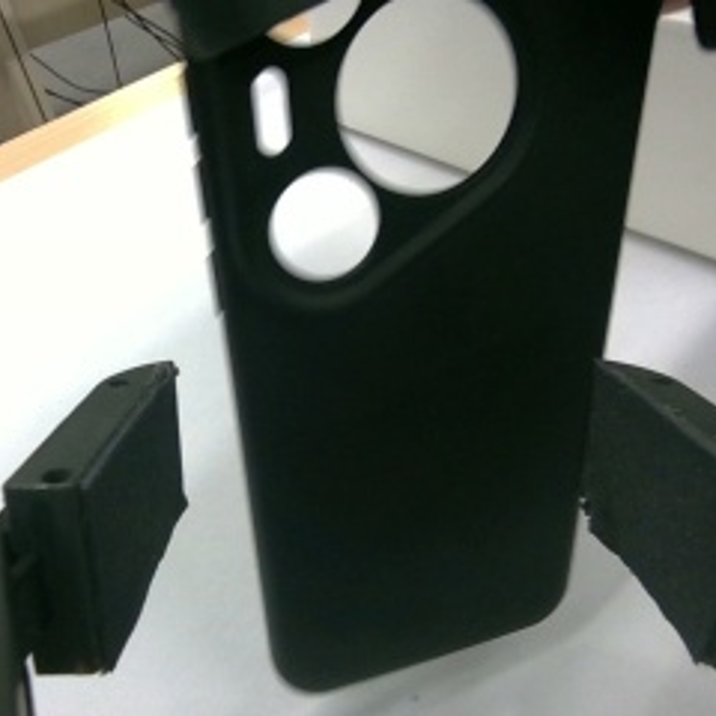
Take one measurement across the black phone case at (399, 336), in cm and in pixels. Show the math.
Real size ~ 7.6 cm
Endpoints: (229, 361), (607, 307)
Apparent size = sqrt((607 - 229)**2 + (361 - 307)**2) = 382 px
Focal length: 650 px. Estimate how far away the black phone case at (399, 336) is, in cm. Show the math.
Depth = focal length * real size / apparent size = 650 * 7.6 / 382 = 12.9 cm
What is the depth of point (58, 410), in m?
0.259
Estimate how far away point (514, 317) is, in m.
0.125
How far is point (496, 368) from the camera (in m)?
0.129
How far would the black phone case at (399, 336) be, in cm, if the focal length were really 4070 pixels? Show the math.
Depth = focal length * real size / apparent size = 4070 * 7.6 / 382 = 81.0 cm
